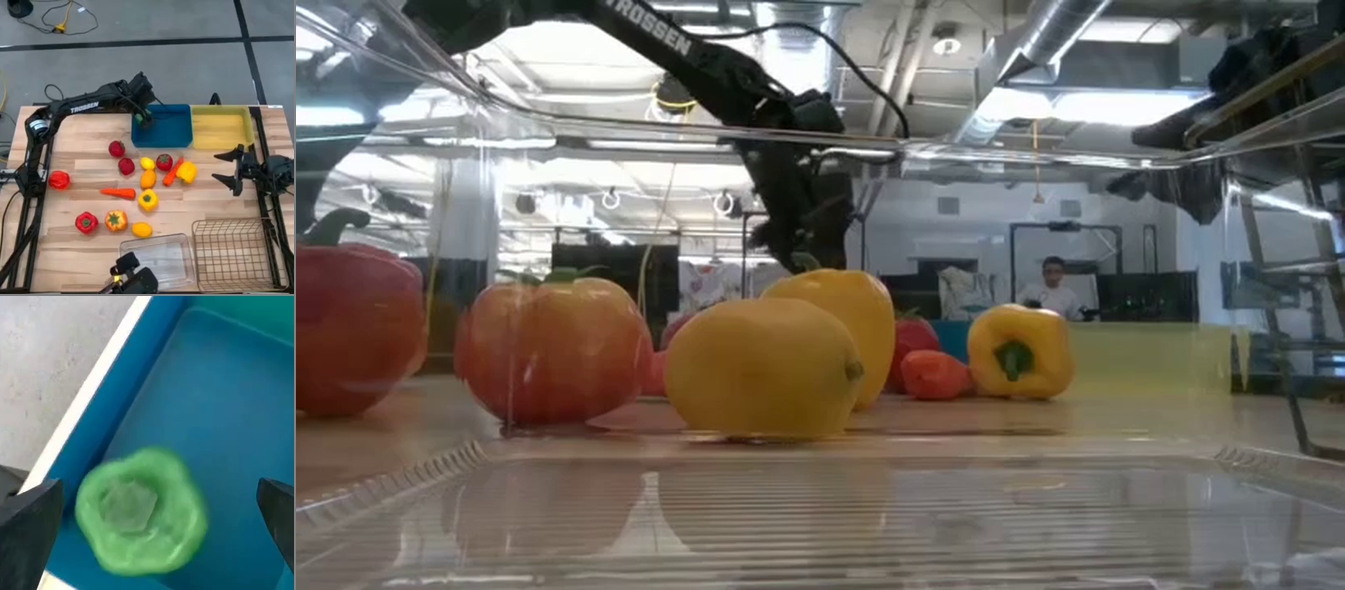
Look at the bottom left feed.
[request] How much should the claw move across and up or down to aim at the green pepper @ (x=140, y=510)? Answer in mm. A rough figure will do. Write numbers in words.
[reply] Left by eight millimetres; down by twenty-three millimetres
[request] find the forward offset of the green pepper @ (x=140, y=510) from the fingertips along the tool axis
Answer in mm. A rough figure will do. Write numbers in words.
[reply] Twenty-one millimetres
